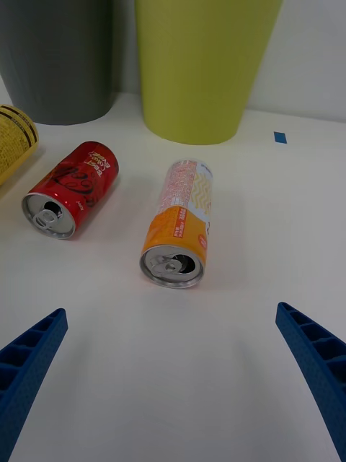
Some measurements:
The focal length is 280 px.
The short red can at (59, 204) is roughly 2 in across.
